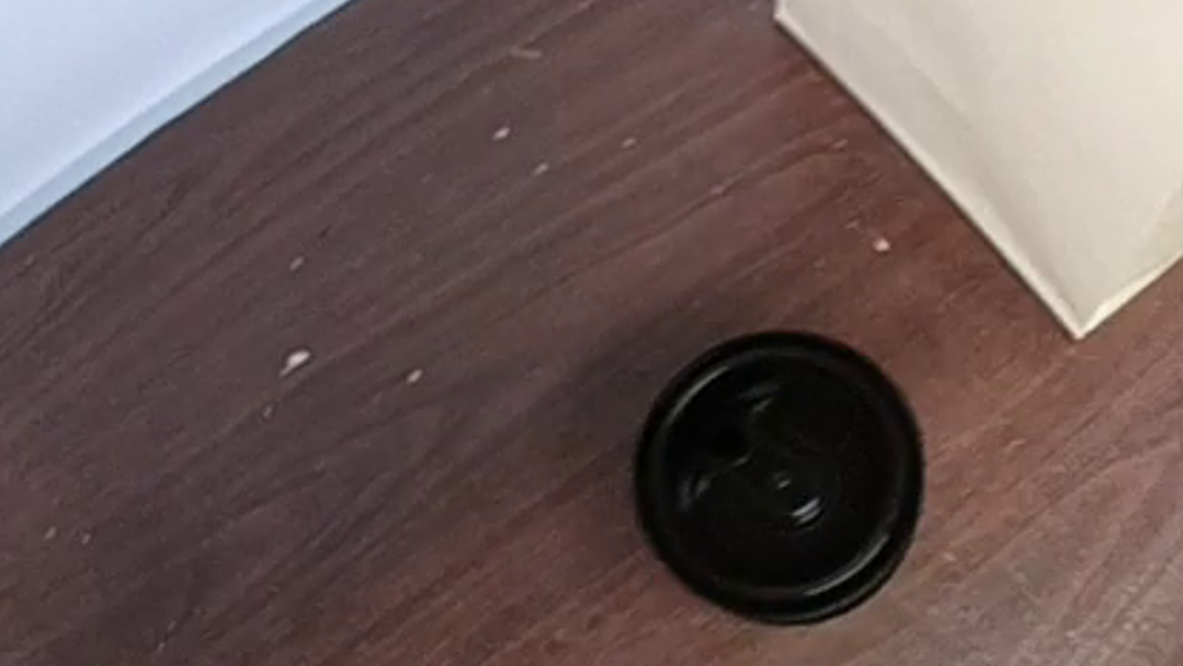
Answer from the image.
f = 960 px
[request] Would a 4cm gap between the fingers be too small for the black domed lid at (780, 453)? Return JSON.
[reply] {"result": true}
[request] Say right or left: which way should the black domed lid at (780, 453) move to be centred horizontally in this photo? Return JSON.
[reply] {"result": "left"}
